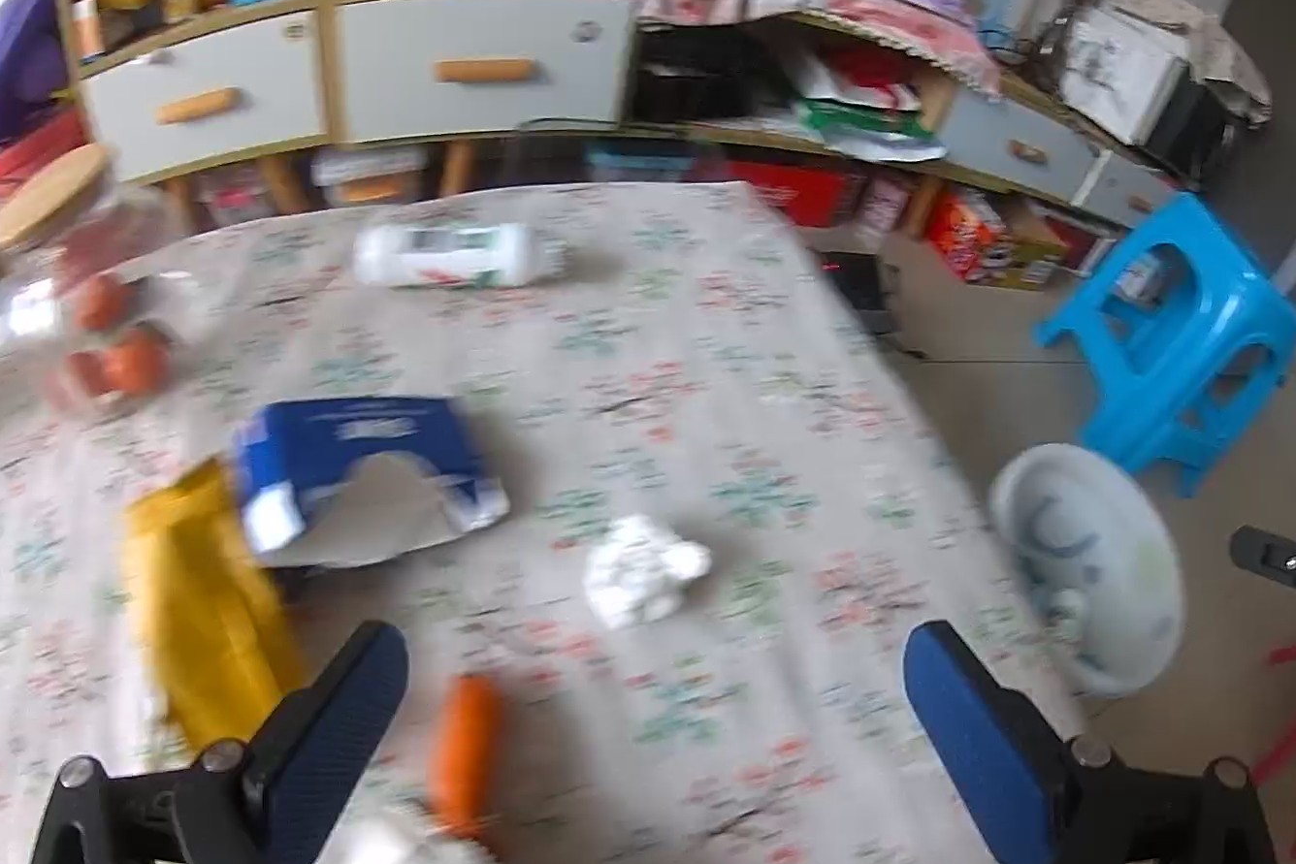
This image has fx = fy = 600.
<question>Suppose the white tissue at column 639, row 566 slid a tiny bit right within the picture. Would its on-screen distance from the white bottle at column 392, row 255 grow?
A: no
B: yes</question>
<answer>B</answer>
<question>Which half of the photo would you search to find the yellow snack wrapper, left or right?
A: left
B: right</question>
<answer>A</answer>
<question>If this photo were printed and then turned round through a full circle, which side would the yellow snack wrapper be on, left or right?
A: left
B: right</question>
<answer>A</answer>
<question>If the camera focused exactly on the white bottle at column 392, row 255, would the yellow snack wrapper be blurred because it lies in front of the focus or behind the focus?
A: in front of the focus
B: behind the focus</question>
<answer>A</answer>
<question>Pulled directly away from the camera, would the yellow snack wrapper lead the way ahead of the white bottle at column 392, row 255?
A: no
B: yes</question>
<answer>A</answer>
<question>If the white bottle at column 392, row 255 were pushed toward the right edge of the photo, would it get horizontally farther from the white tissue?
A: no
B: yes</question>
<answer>A</answer>
